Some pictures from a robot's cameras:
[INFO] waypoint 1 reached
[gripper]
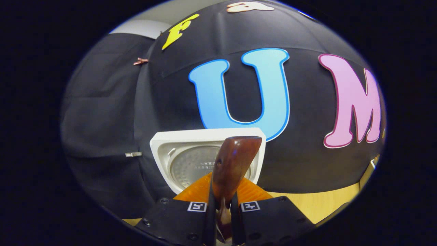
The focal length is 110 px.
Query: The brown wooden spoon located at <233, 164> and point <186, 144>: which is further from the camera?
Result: point <186, 144>
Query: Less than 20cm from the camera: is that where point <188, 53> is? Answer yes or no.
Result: No
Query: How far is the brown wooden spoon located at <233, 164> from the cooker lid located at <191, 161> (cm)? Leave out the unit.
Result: 14.8
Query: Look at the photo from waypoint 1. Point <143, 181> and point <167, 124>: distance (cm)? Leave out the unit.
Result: 49.1
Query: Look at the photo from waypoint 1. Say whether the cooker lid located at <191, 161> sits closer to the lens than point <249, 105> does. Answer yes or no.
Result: Yes
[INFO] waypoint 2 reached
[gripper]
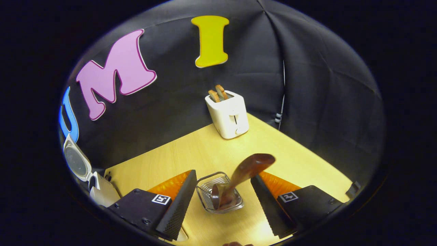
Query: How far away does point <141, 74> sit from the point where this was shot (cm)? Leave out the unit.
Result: 27.0
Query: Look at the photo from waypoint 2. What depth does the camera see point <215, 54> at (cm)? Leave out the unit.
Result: 37.8
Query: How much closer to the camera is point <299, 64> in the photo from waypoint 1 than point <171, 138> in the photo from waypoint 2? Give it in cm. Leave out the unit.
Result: 36.5
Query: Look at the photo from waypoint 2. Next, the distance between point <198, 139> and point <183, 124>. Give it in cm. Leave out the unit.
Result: 10.9
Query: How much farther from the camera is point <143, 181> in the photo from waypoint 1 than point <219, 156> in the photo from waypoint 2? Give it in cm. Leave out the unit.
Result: 11.1
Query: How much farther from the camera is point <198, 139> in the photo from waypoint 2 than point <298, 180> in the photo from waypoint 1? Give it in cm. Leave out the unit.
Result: 22.7
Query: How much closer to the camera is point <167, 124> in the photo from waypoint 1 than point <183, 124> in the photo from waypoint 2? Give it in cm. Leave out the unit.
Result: 8.1
